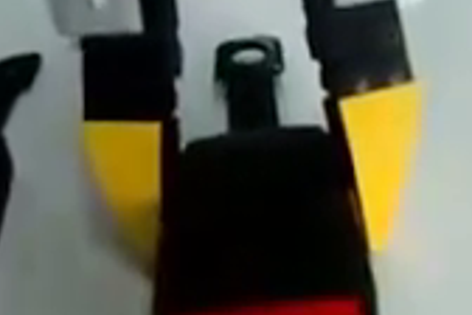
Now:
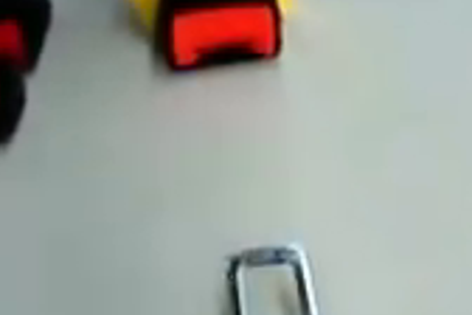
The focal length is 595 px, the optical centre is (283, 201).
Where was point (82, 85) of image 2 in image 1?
out of view
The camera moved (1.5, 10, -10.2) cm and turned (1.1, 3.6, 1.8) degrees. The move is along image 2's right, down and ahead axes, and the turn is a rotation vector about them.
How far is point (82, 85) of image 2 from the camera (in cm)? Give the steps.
Same point in image 1: out of view, so can't triangulate
Depth ≈ 25.0 cm
